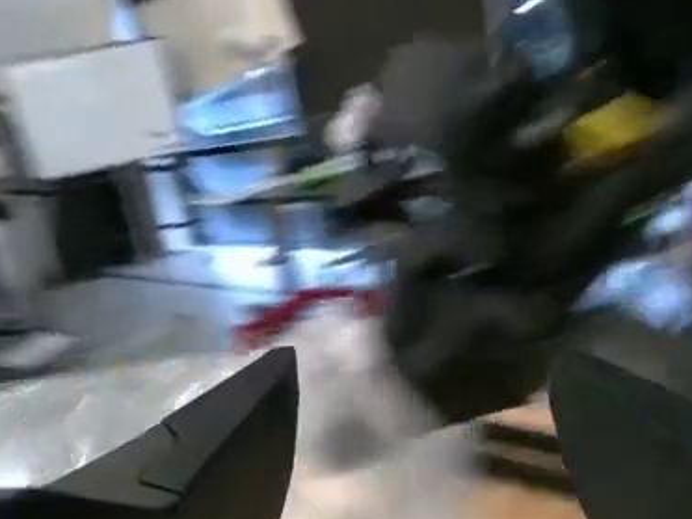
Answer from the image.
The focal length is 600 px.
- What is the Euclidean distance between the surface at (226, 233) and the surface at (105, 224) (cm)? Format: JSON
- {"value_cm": 97.7}
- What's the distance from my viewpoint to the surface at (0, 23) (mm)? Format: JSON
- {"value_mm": 4397}
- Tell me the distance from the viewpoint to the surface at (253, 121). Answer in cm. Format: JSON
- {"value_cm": 450.2}
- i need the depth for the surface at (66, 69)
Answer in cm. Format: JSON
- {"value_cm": 409.1}
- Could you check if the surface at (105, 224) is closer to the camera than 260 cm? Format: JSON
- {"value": false}
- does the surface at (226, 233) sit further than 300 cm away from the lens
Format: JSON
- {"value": true}
